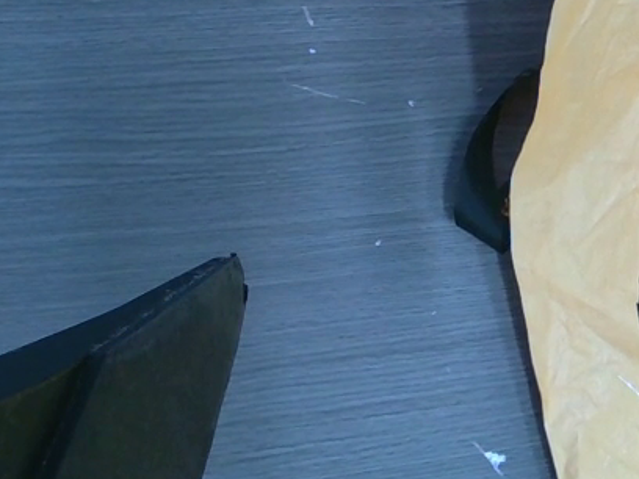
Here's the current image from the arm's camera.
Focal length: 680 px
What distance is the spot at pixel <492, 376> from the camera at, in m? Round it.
Around 0.34m
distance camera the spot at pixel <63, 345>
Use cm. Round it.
Around 10cm
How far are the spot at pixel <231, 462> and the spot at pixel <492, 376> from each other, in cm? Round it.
Around 14cm
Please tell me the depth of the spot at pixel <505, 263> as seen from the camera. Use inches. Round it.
Around 13in
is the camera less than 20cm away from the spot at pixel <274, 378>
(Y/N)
N
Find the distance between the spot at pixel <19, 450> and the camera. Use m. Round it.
Around 0.08m
